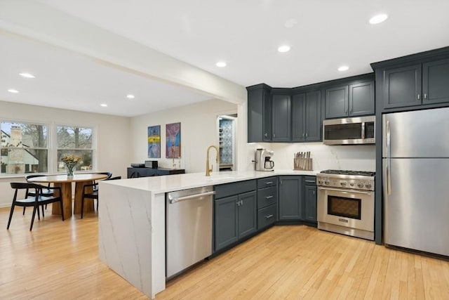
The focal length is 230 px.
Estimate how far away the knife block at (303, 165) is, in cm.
442.2
